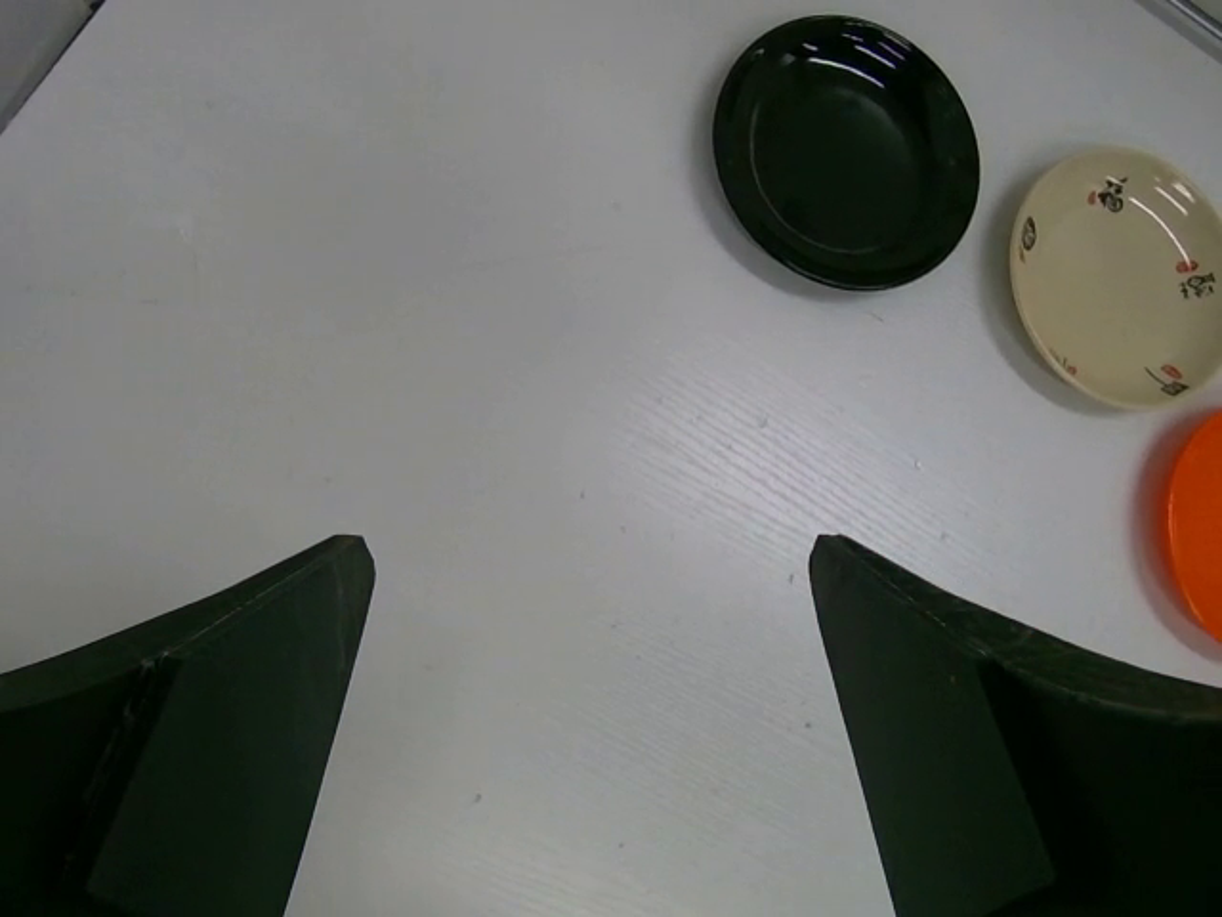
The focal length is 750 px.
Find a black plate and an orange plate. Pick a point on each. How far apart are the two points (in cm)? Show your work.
Black plate: at (846, 153), depth: about 39.5 cm
Orange plate: at (1194, 497), depth: about 41.4 cm
Offset in the image plane: about 27.2 cm
Depth offset = 41.4 - 39.5 = 1.9 cm
Total distance = sqrt(offset in the image plane^2 + depth offset^2) = sqrt(27.2^2 + 1.9^2) = 27.3 cm
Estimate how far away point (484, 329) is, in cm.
35.5
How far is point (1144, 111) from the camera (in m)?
0.445
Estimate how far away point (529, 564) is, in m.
0.349
